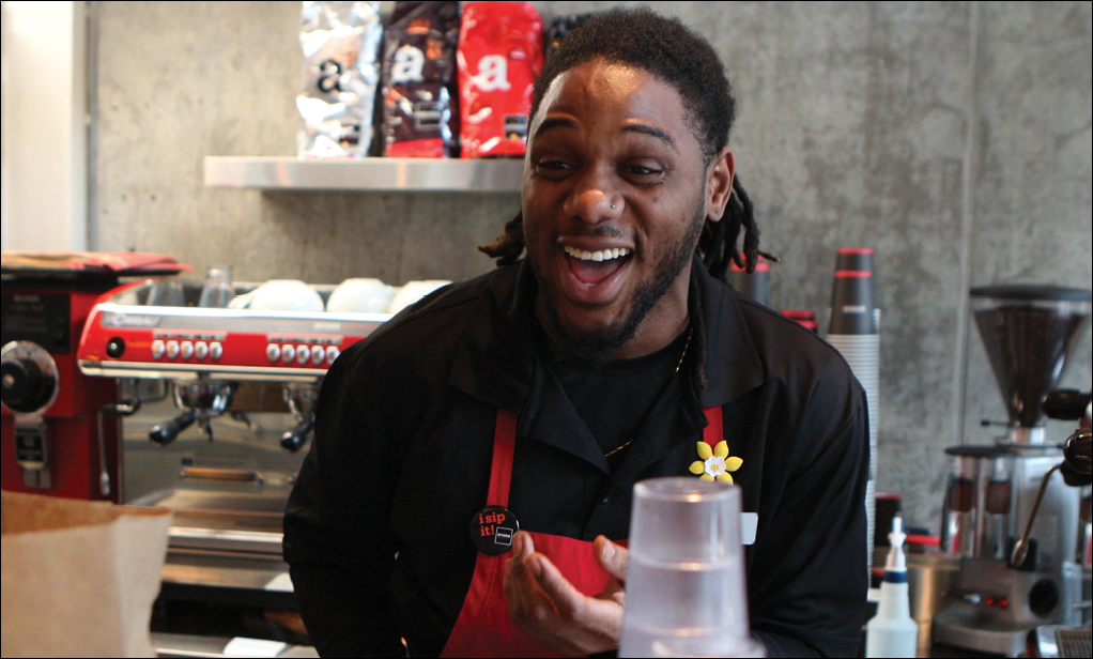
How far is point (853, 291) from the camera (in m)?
2.119
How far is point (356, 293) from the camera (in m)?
2.180
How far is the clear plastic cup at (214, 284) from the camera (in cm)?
231.2
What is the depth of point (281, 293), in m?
2.182
